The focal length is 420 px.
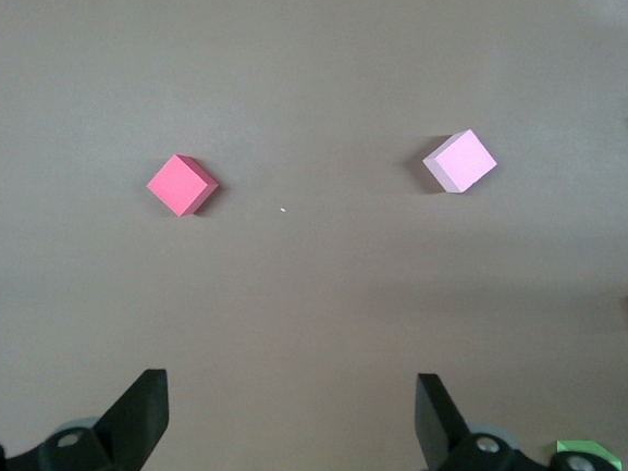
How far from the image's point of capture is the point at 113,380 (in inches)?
25.78

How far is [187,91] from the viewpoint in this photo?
607mm

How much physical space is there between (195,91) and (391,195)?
0.32m

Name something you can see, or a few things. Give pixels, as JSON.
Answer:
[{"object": "green block", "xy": [582, 446]}]

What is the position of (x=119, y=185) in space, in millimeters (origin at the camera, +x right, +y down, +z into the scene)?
(-287, -74, 622)

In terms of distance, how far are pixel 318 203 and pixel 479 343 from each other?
0.33m

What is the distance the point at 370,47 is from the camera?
0.60 metres

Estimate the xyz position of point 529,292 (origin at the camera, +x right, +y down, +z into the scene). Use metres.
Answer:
(0.328, 0.086, 0.635)

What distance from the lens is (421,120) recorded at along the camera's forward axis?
1.998 ft

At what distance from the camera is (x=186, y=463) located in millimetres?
669

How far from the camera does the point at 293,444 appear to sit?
66.4cm

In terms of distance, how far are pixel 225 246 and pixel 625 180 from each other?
1.977 ft

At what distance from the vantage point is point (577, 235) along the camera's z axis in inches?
24.62

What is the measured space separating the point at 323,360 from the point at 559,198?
431 mm

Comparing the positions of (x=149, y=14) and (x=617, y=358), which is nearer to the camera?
(x=149, y=14)

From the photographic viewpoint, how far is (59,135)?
61.5cm
